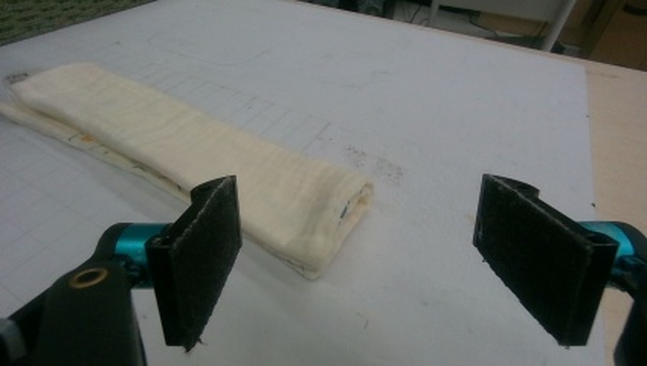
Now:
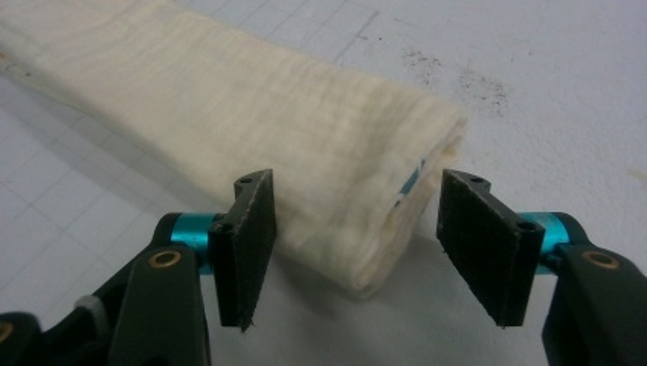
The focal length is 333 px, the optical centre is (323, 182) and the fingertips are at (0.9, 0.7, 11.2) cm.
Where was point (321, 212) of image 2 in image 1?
[295, 229]
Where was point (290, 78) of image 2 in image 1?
[276, 161]
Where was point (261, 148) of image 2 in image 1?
[259, 197]
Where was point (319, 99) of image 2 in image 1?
[293, 173]
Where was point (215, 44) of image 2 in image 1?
[232, 140]
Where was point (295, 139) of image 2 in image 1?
[278, 193]
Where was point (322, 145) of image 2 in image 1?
[293, 196]
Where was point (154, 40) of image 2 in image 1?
[195, 135]
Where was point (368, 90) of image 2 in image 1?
[321, 168]
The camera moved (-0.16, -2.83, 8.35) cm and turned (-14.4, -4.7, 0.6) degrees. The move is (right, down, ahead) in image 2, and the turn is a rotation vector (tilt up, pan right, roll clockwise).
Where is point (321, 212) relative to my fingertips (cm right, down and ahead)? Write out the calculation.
In image 1: (295, 229)
Lens distortion: small
Without the rotation = (295, 229) rotated by (14.4, 4.7, -0.6) degrees = (323, 145)
Parallax in y = 145 - 212 = -67 px
Pixels from centre = 145 - 182 = -37 px
Depth = (focal length * move down - pixels from centre * move ahead) / parallax = (333 * (-2.83) - (-37) * 8.35) / (-67) = (-942.39 - (-308.95)) / (-67) = -633.44 / (-67) = 9.5 cm
Right of the camera = (x - centre x) * depth / focal length = (321 - 323) * 9.5 / 333 = -0.1 cm
Down from the camera = (y - centre y) * depth / focal length = (212 - 182) * 9.5 / 333 = 0.9 cm
From the fingertips = (right, down, depth) - fingertips = (-0.1, 0.9, 9.5) - (0.9, 0.7, 11.2) = (-1.0, 0.2, -1.7) cm
Between the fingers? yes
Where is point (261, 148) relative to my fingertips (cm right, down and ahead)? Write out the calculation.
In image 1: (259, 197)
Lens distortion: small
Without the rotation = (259, 197) rotated by (14.4, 4.7, -0.6) degrees = (286, 113)
Parallax in y = 113 - 148 = -35 px
Pixels from centre = 113 - 182 = -69 px
Depth = (focal length * move down - pixels from centre * move ahead) / parallax = (333 * (-2.83) - (-69) * 8.35) / (-35) = (-942.39 - (-576.15)) / (-35) = -366.24 / (-35) = 10.5 cm
Right of the camera = (x - centre x) * depth / focal length = (261 - 323) * 10.5 / 333 = -2.0 cm
Down from the camera = (y - centre y) * depth / focal length = (148 - 182) * 10.5 / 333 = -1.1 cm
From the fingertips = (right, down, depth) - fingertips = (-2.0, -1.1, 10.5) - (0.9, 0.7, 11.2) = (-2.9, -1.8, -0.7) cm
Between the fingers? no
